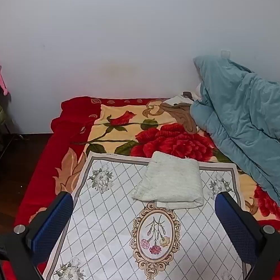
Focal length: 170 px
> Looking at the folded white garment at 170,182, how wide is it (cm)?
~29.2 cm
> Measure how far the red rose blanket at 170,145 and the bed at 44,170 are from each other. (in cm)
~72.9 cm
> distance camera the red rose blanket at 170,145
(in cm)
~97.0 cm
